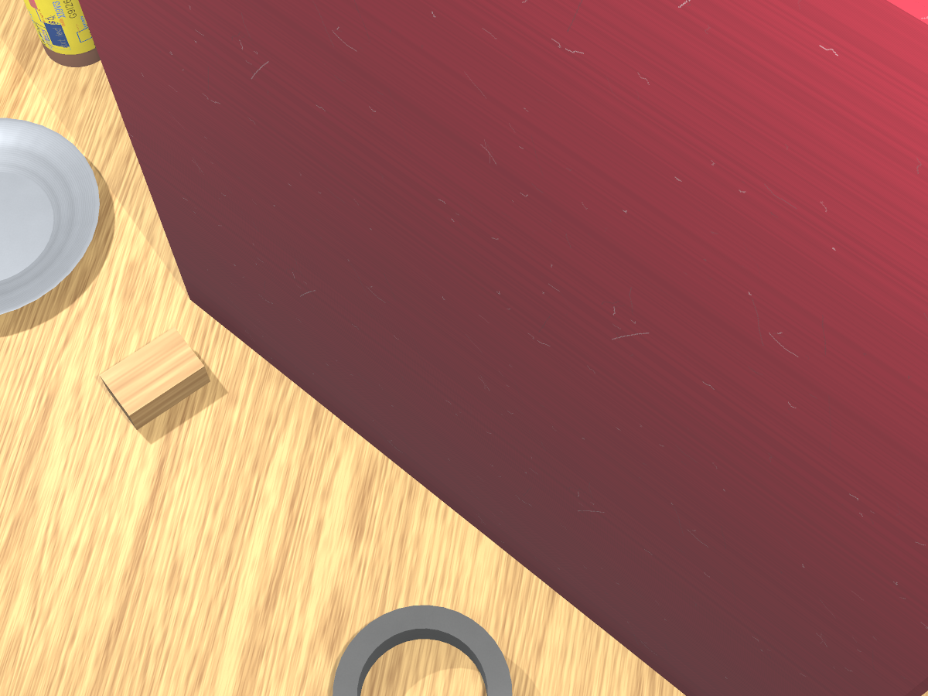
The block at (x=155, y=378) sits 907 mm from the camera.
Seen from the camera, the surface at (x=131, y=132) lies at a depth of 781 mm.
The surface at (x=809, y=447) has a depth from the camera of 507 mm.
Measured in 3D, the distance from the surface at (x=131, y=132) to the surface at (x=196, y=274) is 142 mm.
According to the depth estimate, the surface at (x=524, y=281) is 570 mm from the camera.
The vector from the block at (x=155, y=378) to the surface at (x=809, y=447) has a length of 515 mm.
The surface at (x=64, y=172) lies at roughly 991 mm from the camera.
